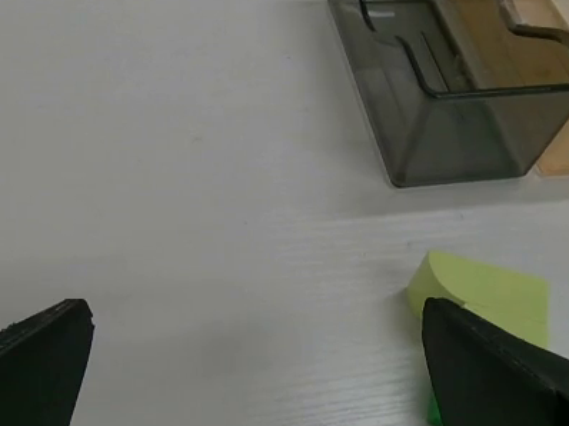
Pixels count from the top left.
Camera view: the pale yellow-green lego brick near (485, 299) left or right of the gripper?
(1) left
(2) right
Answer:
(2) right
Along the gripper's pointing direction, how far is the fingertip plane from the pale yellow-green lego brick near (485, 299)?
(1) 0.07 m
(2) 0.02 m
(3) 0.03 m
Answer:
(3) 0.03 m
